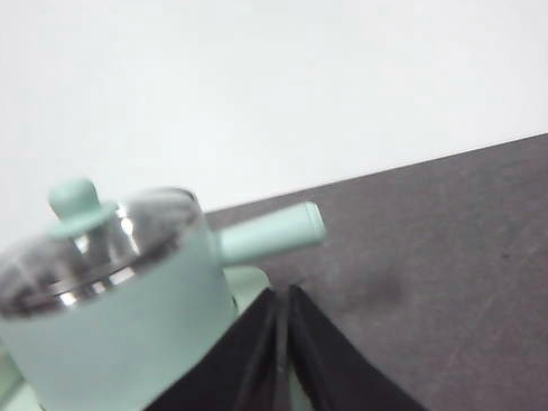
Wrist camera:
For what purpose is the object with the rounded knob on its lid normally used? It is normally used for cooking food, such as soups or sauces, on a stove.
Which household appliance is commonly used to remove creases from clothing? A clothes iron
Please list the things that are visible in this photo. The photo shows a mint-green pot with a lid and a handle, a dark grey surface, a plain white background and dark gripper fingers at the lower edge.
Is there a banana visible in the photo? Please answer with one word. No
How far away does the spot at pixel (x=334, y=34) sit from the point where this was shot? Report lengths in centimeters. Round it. 68 centimeters.
